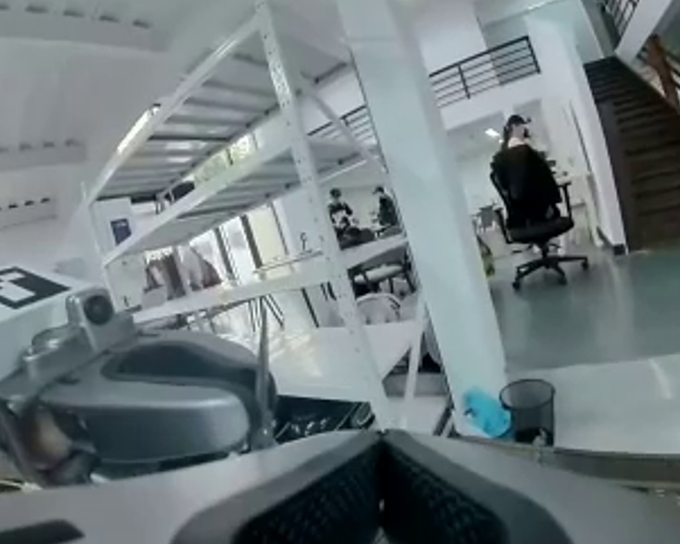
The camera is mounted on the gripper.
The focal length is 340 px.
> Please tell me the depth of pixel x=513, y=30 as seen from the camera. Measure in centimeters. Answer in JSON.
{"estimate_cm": 563.8}
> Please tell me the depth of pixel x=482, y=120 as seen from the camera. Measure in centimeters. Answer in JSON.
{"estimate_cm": 590.8}
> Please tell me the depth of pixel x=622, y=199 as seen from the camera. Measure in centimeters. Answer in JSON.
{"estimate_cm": 219.5}
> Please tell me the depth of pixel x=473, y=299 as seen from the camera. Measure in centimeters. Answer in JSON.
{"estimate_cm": 128.9}
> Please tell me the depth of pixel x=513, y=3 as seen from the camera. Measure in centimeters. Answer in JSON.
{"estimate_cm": 552.3}
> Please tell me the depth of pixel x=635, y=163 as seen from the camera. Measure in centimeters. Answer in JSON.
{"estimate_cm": 267.9}
